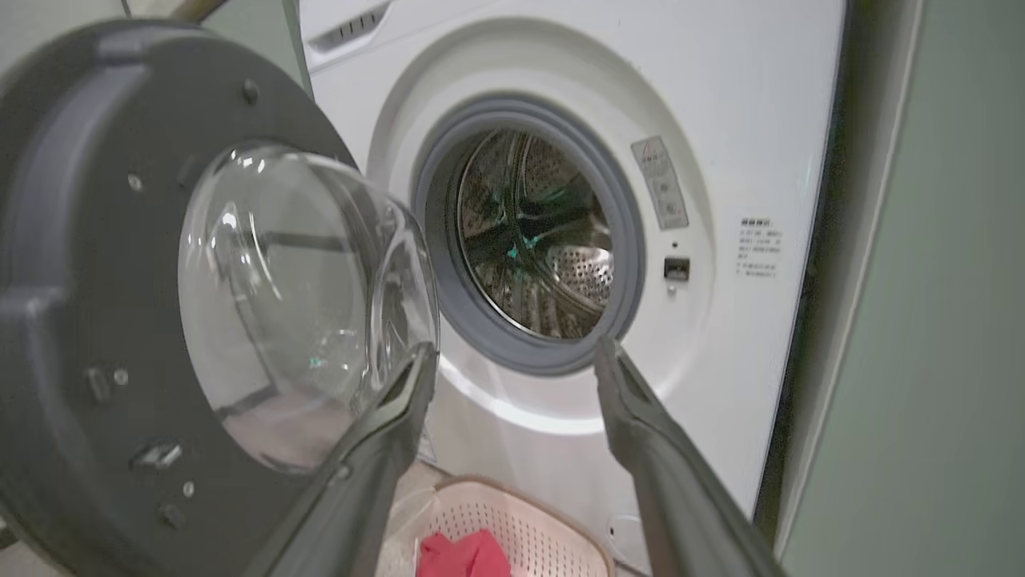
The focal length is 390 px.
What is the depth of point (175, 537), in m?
0.220
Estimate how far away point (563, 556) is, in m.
0.525
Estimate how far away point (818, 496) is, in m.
0.360
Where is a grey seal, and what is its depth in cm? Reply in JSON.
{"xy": [436, 232], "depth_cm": 56.7}
